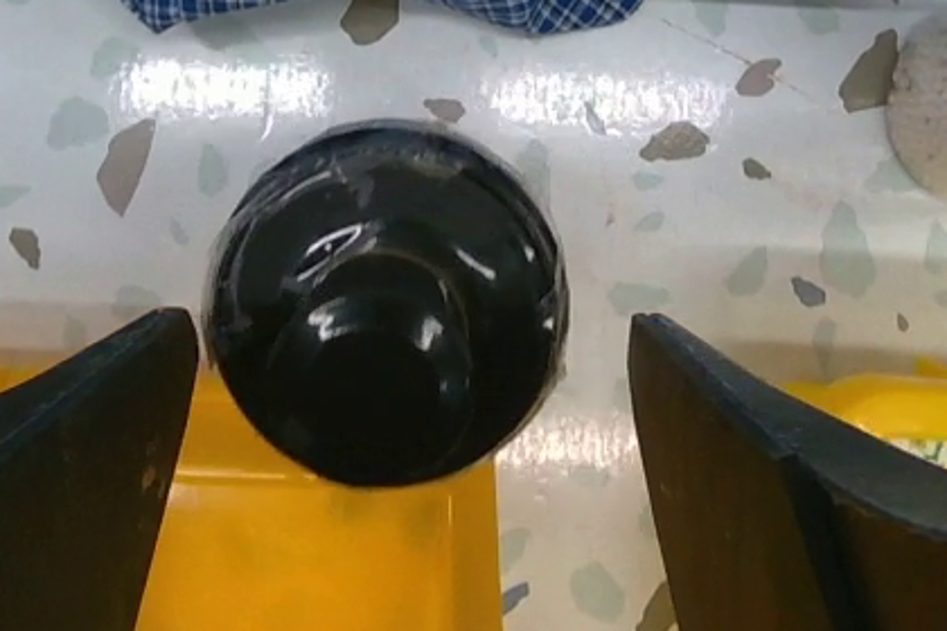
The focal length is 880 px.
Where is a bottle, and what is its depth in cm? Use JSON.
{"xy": [386, 325], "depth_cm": 10.1}
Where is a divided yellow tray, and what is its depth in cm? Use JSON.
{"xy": [305, 598], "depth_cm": 24.8}
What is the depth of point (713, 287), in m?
0.247
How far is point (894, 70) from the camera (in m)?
0.244
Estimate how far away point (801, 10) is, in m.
0.242
